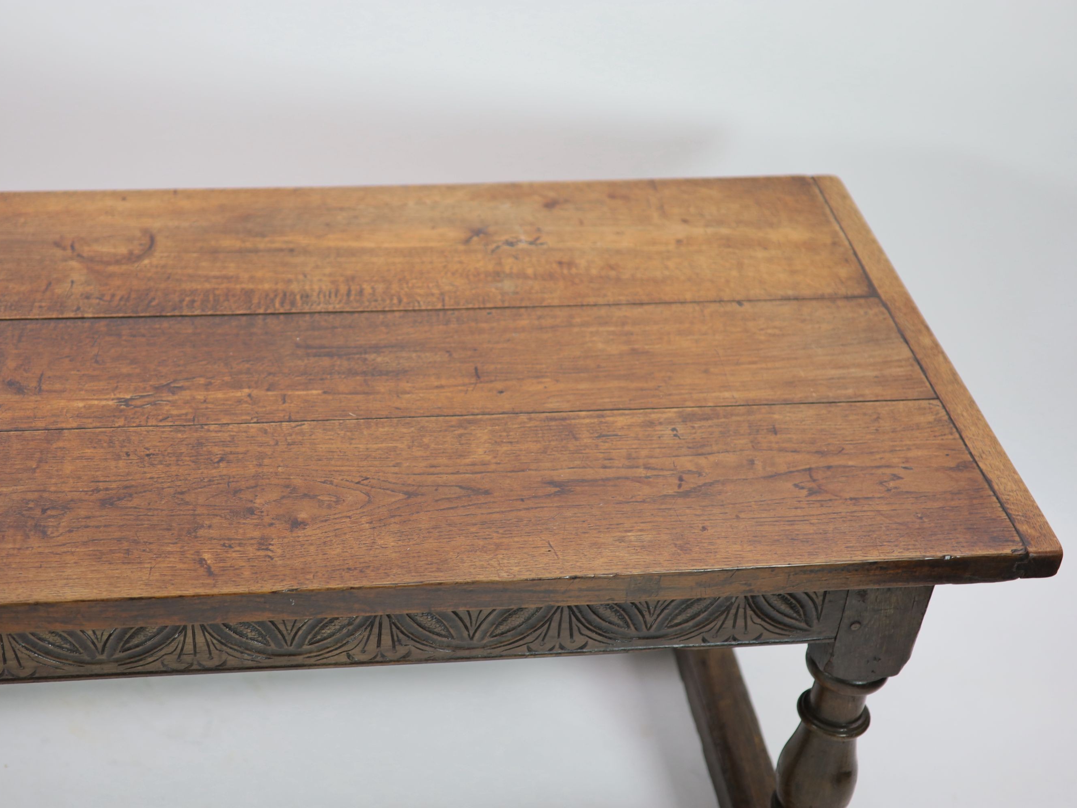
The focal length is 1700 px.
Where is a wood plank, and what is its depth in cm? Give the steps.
Pixel: (951, 388)
Endpoints: (827, 177), (1053, 573)
Apparent span = sqrt((1053 - 827)^2 + (573 - 177)^2) = 456 px
True span: about 58.0 cm
Distance = focal length * true span / apparent span = 1700 * 58.0 / 456 = 216.2 cm
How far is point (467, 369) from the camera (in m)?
2.206
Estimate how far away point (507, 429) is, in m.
2.117
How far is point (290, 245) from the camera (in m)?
2.414
